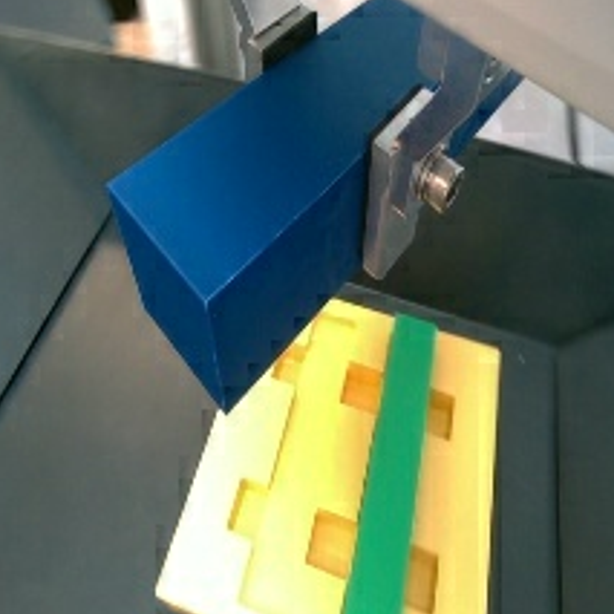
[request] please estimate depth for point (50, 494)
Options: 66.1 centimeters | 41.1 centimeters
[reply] 41.1 centimeters
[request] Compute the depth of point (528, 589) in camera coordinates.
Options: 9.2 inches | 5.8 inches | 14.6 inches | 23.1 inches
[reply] 14.6 inches
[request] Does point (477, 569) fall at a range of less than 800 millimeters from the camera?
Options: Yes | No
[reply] Yes
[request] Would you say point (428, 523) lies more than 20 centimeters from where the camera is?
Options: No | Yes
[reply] Yes
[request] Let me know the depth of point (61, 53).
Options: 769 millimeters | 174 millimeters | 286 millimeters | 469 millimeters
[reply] 469 millimeters
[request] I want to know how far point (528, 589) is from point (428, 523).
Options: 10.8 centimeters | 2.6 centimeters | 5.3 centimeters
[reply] 10.8 centimeters
